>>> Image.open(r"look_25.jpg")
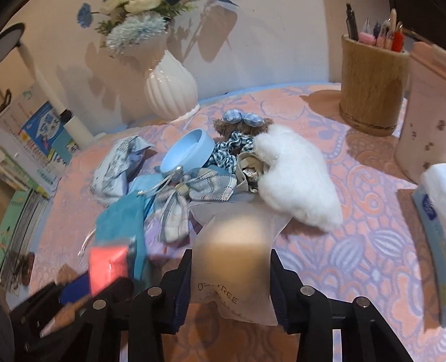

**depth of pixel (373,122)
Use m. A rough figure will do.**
0.18

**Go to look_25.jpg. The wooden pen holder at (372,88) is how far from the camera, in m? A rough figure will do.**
0.15

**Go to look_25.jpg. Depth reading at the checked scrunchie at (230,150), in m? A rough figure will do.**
0.20

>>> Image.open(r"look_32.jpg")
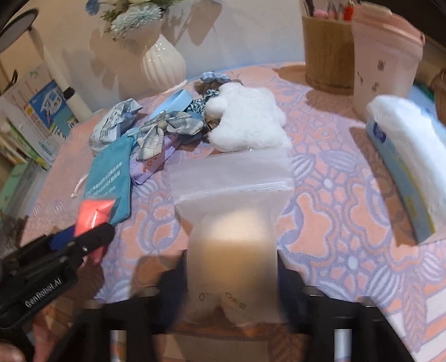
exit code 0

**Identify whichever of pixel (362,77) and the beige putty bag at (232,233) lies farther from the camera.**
pixel (362,77)

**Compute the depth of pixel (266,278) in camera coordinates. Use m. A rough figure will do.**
0.08

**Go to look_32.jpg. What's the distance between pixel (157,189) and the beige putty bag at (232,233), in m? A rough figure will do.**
0.12

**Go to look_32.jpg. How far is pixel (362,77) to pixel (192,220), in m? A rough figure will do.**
0.23

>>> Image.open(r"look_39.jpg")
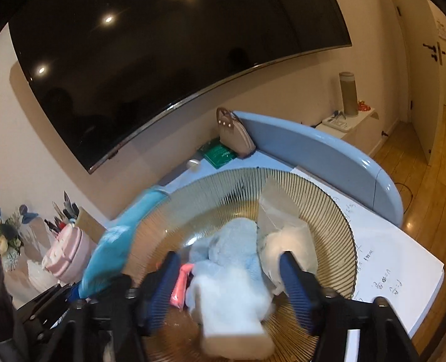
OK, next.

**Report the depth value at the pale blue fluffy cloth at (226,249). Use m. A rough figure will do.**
0.19

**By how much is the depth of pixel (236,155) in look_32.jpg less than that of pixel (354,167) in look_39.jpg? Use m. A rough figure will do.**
0.08

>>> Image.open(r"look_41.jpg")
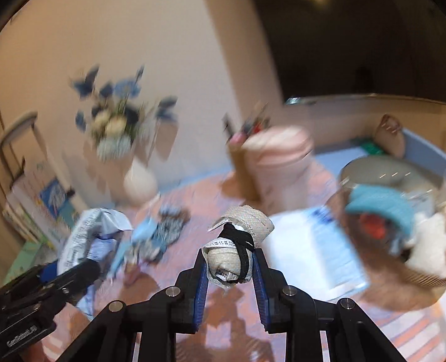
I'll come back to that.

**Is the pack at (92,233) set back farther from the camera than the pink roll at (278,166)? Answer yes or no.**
No.

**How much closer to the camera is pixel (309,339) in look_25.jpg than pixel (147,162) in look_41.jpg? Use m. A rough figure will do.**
0.50

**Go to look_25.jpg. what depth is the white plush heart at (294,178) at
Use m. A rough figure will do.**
0.12

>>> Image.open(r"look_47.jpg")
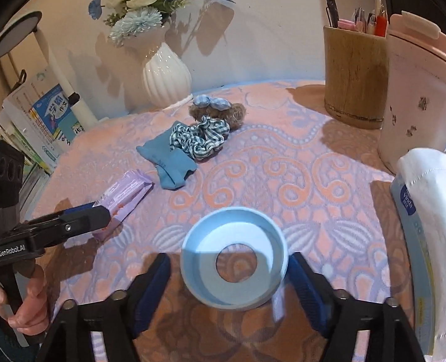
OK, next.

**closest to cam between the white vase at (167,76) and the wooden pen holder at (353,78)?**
wooden pen holder

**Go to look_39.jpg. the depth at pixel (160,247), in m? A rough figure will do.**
0.25

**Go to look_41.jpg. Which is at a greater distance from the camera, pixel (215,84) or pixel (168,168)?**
pixel (168,168)

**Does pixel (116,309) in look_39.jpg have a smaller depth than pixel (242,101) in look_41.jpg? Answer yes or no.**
Yes.

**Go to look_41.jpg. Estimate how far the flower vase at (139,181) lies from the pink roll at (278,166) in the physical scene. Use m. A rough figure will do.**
0.37

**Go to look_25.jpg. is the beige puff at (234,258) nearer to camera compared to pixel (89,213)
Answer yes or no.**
Yes.

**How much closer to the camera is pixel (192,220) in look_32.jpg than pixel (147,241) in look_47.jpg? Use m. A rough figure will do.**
0.03

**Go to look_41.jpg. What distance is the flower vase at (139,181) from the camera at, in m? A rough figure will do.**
0.46

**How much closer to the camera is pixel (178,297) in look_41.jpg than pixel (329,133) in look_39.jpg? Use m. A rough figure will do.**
0.59

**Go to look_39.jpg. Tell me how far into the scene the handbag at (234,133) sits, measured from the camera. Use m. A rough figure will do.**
0.40

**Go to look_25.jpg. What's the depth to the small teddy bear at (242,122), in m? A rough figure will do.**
0.19

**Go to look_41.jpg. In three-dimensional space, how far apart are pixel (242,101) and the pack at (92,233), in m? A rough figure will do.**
0.44

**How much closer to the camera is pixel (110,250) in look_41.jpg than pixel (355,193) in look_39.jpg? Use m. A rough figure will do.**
0.08

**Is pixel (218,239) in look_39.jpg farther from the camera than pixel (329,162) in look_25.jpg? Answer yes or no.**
Yes.

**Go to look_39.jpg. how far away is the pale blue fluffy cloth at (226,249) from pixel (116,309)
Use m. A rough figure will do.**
0.15

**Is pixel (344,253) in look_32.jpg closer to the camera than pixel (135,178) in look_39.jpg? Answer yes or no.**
Yes.

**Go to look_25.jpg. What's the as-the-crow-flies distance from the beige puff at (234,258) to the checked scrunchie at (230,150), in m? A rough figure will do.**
0.13

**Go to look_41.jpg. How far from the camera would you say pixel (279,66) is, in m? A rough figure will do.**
0.32

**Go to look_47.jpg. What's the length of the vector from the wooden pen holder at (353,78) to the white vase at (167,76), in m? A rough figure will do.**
0.28

